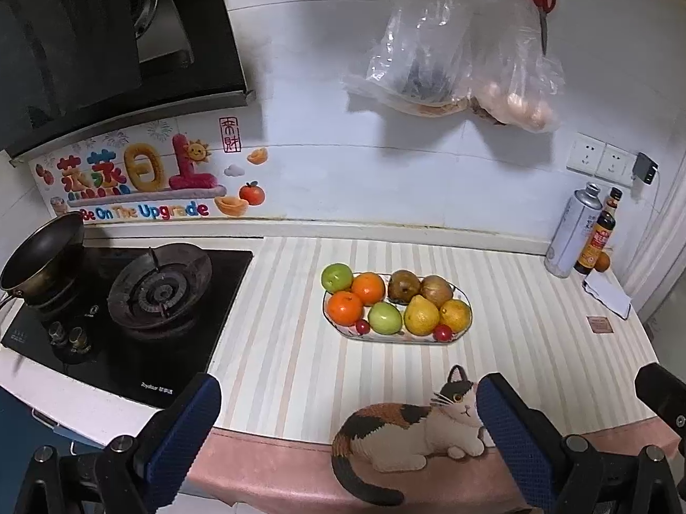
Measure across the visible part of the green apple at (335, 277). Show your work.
True span ~ 5.9 cm
Edges: (321, 282), (352, 272)
Apparent span = sqrt((352 - 321)**2 + (282 - 272)**2) = 33 px
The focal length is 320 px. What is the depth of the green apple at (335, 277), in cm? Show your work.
Distance = focal length * true span / apparent span = 320 * 5.9 / 33 = 57.2 cm
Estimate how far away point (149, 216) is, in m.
0.752
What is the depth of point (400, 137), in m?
0.579
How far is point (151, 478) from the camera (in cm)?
6.1
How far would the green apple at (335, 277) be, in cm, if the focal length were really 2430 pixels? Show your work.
Distance = focal length * true span / apparent span = 2430 * 5.9 / 33 = 434.5 cm
